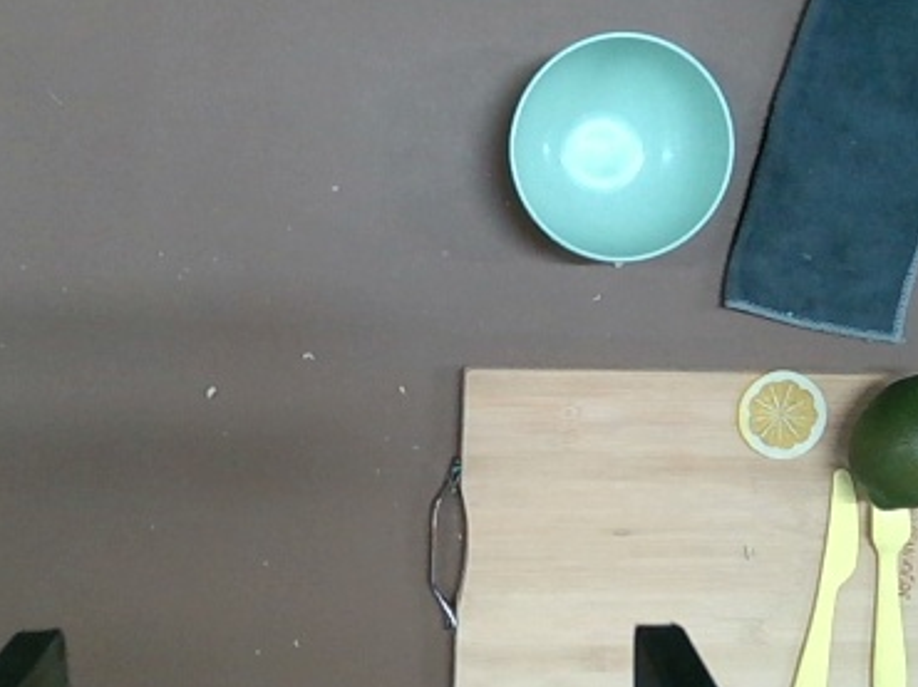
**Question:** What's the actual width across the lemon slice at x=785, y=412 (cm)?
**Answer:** Roughly 5.8cm.

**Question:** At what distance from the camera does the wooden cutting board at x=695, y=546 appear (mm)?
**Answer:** Roughly 629mm.

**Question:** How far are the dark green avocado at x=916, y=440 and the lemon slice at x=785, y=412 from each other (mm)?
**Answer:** Roughly 81mm in a straight line.

